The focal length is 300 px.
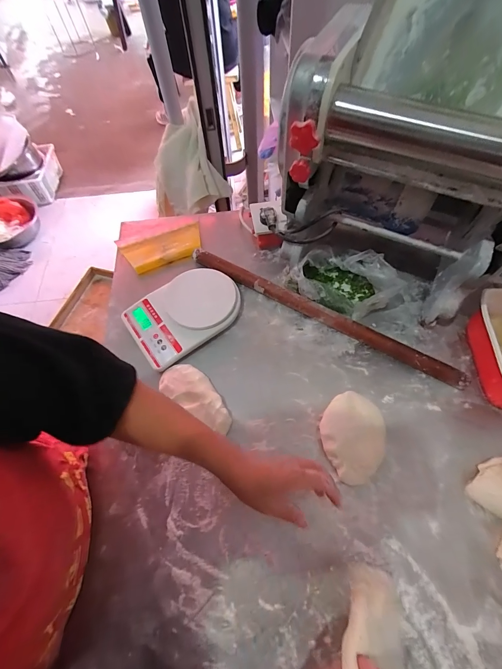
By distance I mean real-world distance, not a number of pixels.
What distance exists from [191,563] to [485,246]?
617 millimetres

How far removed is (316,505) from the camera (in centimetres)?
44.4

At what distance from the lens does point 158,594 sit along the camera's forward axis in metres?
0.408

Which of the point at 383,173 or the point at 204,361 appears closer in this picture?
the point at 383,173

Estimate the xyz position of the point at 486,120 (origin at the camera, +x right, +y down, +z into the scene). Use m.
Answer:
(0.248, -0.226, 0.314)

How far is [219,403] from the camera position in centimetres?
50.0

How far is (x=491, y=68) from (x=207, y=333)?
1.735 ft

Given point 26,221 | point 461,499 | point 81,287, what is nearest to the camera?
point 461,499

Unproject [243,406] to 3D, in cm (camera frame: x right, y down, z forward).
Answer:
(-1.3, 12.5, 51.9)

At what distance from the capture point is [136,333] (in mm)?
569

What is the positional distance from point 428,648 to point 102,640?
41.8 centimetres

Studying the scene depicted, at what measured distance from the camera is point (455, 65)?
1.215ft

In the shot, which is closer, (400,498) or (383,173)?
(383,173)

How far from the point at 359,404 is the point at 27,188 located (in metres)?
2.261

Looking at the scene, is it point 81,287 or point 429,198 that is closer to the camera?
point 429,198

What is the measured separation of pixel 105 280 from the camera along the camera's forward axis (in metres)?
1.119

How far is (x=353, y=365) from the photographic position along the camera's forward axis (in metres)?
0.546

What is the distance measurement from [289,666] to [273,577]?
0.089 meters

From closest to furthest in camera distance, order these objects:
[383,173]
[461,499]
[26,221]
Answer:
1. [383,173]
2. [461,499]
3. [26,221]

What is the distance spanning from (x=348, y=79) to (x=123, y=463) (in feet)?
2.056

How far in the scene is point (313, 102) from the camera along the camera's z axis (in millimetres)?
342

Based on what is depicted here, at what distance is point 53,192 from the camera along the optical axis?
75.30 inches

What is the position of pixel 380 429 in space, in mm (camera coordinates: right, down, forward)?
(204, 150, 468)
